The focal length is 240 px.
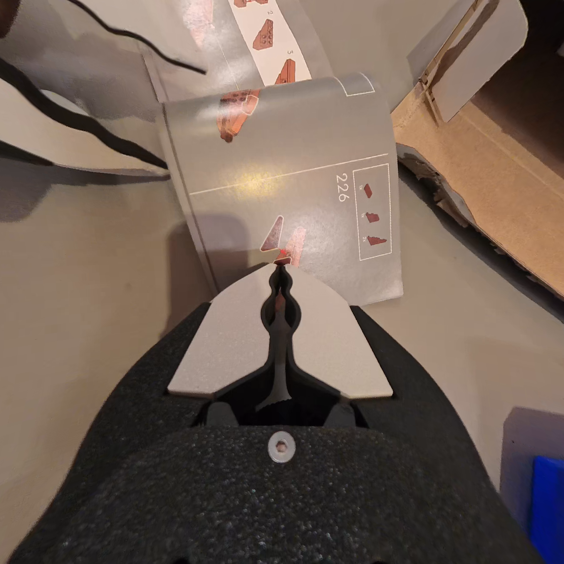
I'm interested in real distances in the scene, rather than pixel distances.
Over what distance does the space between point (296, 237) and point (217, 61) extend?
151mm

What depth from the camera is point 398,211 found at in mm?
147

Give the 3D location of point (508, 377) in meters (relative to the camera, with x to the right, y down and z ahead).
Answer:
(0.167, 0.071, 0.175)

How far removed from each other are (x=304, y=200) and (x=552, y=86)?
0.876 feet

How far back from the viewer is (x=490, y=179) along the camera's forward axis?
189 mm

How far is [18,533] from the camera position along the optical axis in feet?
0.430

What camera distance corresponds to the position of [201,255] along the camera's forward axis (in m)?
0.132

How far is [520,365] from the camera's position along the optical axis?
17.7 centimetres

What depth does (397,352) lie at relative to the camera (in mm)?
77

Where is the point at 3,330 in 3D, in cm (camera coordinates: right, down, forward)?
(-16.8, 2.9, 14.2)

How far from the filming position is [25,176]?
15.4 cm

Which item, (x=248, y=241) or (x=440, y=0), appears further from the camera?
(x=440, y=0)

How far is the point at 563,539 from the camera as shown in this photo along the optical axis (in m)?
0.134

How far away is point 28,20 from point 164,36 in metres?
0.161

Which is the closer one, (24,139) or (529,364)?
(24,139)

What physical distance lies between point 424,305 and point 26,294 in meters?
0.264

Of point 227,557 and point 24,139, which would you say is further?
point 24,139

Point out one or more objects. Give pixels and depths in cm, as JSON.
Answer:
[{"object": "grey booklet page", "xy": [293, 189], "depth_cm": 13.2}]
